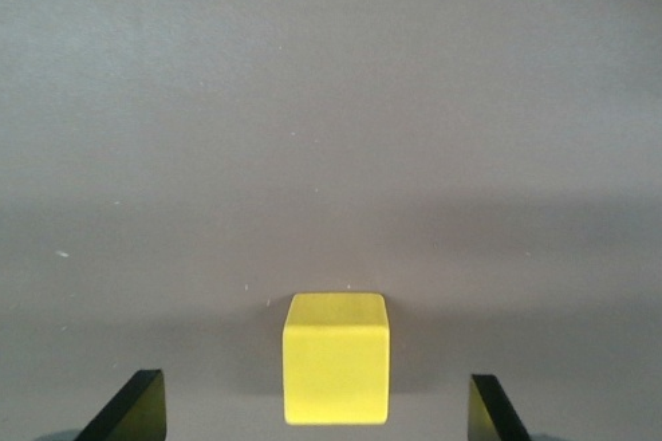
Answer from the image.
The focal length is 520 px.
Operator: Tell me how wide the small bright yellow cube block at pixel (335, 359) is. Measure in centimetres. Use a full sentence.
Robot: The estimated width of the small bright yellow cube block at pixel (335, 359) is 5.0 cm.
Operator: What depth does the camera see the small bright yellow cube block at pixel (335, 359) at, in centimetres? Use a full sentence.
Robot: In camera coordinates, the small bright yellow cube block at pixel (335, 359) has a depth of 24.0 cm.
